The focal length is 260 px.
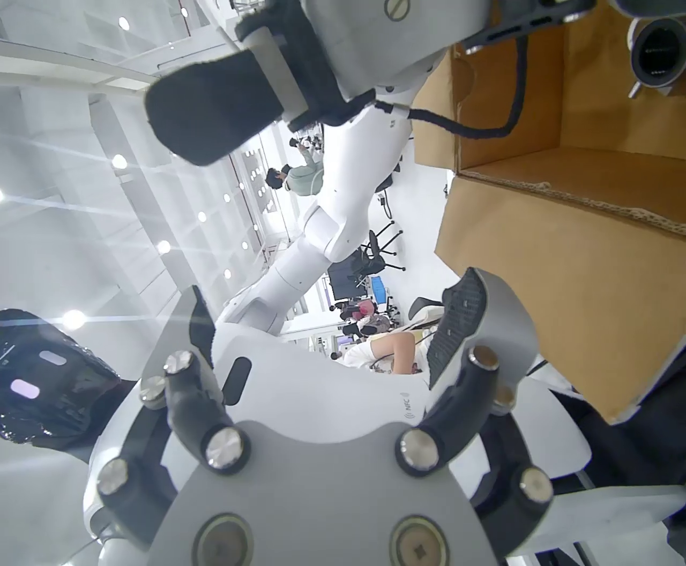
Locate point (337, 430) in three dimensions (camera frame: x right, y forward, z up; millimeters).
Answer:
(3, 299, -189)

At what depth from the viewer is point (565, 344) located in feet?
0.64

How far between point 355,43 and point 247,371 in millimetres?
348

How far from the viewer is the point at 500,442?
7.1 centimetres

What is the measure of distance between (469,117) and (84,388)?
664 mm

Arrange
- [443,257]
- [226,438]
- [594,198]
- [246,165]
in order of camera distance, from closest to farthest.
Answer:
[226,438], [594,198], [443,257], [246,165]

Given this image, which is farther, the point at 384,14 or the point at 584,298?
the point at 584,298

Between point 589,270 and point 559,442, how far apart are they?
279mm

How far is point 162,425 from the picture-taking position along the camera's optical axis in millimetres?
73

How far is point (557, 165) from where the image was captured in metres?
0.26

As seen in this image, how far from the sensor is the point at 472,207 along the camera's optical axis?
30.9 centimetres

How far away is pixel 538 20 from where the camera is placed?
6.8 centimetres

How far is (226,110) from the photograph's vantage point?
70 mm

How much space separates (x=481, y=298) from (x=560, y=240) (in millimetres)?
177

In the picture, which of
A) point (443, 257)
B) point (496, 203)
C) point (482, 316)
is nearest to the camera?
point (482, 316)

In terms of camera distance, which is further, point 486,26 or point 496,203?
point 496,203

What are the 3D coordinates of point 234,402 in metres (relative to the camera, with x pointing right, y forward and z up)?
(-0.118, 0.296, -0.154)

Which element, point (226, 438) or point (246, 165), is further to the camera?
point (246, 165)

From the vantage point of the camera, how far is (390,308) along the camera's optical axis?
414.2cm

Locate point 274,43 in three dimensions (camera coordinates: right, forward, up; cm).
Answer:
(-1.9, 7.9, 7.4)

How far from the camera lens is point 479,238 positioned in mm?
298

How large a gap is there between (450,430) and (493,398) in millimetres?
18

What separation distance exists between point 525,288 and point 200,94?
11.18 inches
